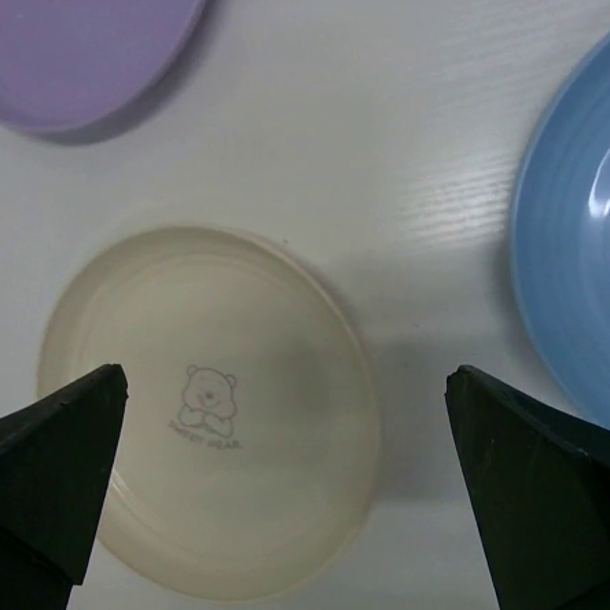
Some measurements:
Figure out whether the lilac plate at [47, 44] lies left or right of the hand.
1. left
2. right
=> 1. left
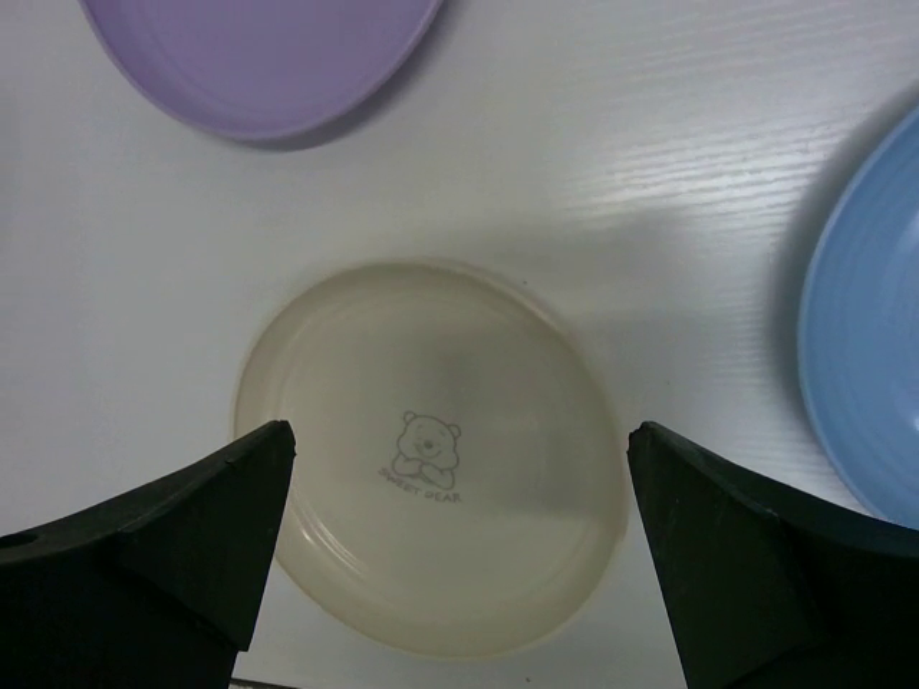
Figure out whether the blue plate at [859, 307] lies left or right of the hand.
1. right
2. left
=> 1. right
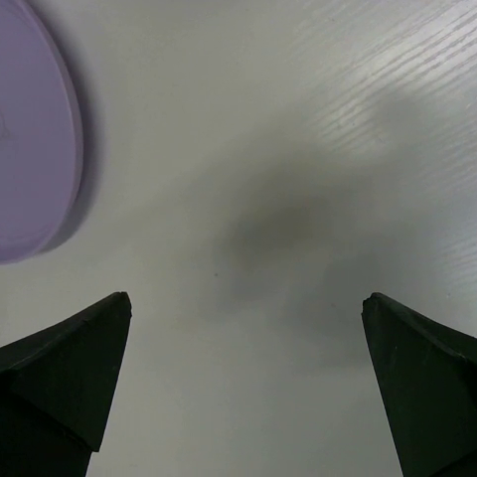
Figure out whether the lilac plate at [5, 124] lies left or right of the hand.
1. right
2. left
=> 2. left
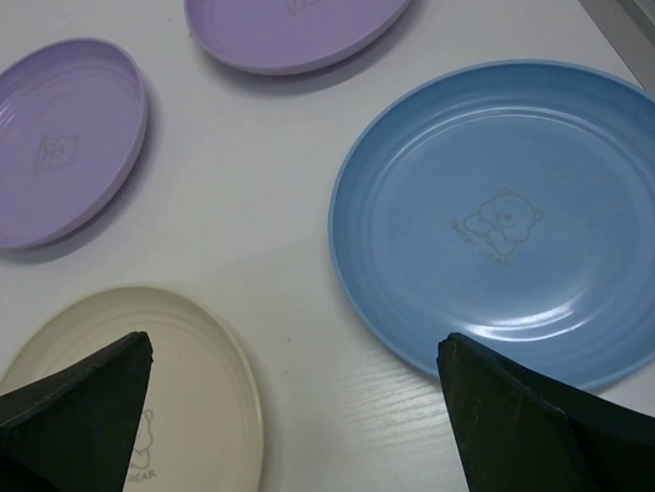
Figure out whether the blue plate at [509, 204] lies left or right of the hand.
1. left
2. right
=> 2. right
